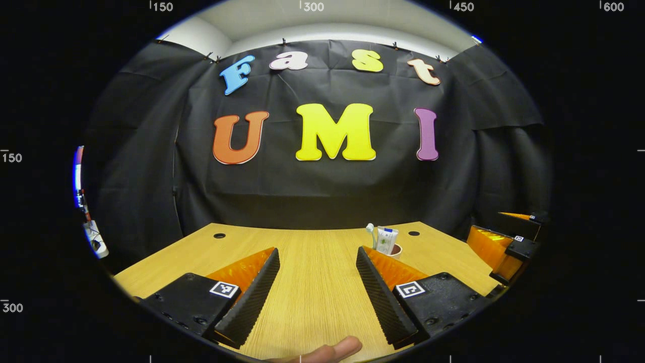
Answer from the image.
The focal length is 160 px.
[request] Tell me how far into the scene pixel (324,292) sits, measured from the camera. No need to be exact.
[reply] Close to 240 mm.
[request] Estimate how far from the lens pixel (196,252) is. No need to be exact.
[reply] 310 mm from the camera.
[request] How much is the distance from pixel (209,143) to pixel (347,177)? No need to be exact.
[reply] The distance is about 606 mm.
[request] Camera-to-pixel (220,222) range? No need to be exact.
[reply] The camera is 586 mm from pixel (220,222).
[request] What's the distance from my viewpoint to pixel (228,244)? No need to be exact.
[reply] About 405 mm from the camera.
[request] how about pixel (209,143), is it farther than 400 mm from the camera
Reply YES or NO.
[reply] YES.
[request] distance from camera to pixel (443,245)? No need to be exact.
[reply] It's about 374 mm away.
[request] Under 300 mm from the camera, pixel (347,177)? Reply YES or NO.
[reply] NO.
